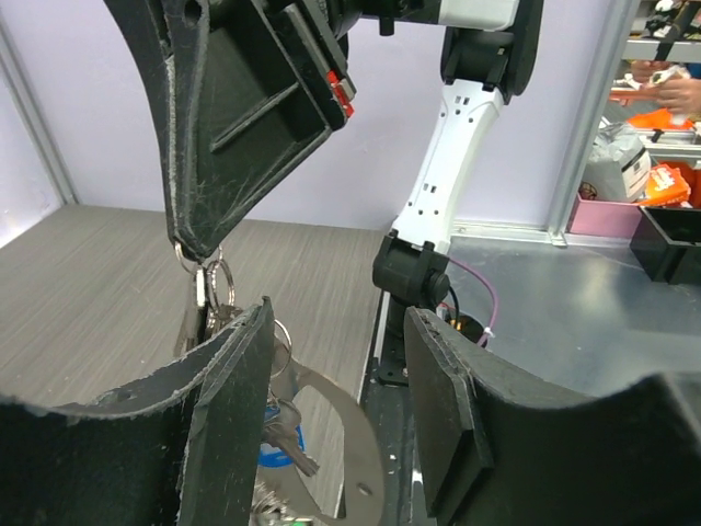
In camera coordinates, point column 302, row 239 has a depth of 792 mm.
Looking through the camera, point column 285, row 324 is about 612 mm away.
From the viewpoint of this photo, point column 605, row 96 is 645 mm away.
